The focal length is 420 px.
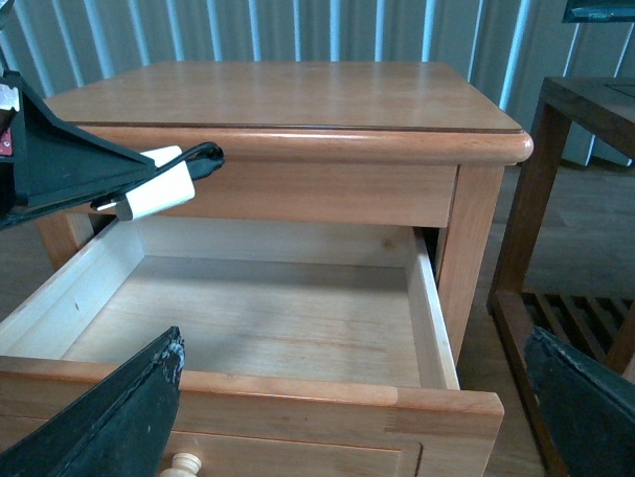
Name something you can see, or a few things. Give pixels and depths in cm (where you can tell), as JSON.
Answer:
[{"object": "honey-coloured table", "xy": [291, 91]}, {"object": "drawer", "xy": [240, 389], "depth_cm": 23.1}, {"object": "charger", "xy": [159, 195], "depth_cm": 22.1}]

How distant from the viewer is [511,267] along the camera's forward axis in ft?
2.700

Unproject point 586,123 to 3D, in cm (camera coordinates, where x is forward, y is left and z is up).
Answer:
(52.8, -34.0, 14.5)

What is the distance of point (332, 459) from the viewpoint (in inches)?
9.83

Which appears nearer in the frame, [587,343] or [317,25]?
[587,343]

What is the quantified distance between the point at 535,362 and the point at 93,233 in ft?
1.542

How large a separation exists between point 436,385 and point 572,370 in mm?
228

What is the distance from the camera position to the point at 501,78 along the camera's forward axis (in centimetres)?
144.2

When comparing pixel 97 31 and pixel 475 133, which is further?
pixel 97 31

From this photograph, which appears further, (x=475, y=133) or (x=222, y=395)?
(x=475, y=133)

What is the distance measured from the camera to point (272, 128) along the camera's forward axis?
34.2 centimetres

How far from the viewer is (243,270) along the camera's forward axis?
1.663 ft

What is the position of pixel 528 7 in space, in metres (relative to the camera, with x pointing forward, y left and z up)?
(1.332, -0.673, 0.736)

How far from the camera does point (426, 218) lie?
0.377m

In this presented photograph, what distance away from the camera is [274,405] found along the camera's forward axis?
23.1 cm

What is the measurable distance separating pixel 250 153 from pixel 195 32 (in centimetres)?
135.7

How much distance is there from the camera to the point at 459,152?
1.083ft

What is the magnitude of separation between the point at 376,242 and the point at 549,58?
4.261 ft
